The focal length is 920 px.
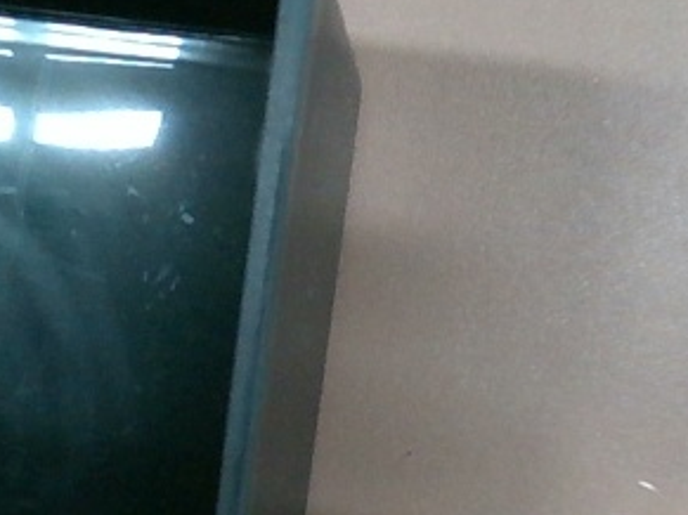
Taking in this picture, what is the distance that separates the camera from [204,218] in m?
0.22

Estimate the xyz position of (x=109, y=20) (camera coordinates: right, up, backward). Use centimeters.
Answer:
(-5.4, 5.4, -21.9)

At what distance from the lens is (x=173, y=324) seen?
221 mm

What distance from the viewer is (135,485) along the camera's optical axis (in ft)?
0.73

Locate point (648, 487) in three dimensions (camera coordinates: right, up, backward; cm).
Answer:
(7.0, -5.3, -20.3)

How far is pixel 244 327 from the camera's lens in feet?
0.38

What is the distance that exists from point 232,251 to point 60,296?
4.5 cm

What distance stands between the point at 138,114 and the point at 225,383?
0.07 meters

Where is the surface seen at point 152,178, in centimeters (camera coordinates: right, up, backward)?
(-4.5, 1.8, -22.1)

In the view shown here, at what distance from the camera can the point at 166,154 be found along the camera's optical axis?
0.22 m

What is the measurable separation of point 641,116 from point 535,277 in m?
0.04

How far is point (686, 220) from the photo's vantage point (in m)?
0.20

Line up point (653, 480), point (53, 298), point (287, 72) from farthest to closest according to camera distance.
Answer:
point (53, 298)
point (653, 480)
point (287, 72)

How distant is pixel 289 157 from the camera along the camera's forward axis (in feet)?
0.38

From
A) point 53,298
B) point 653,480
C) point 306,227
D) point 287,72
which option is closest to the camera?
point 287,72

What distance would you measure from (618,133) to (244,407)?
0.12 m

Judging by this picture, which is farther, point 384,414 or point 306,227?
point 384,414

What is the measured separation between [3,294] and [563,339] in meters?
0.14

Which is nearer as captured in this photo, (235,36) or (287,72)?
(287,72)

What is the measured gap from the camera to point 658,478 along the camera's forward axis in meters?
0.20

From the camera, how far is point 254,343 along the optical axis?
0.12 metres

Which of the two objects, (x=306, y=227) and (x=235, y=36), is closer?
(x=306, y=227)

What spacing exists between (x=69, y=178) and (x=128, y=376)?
0.05 meters
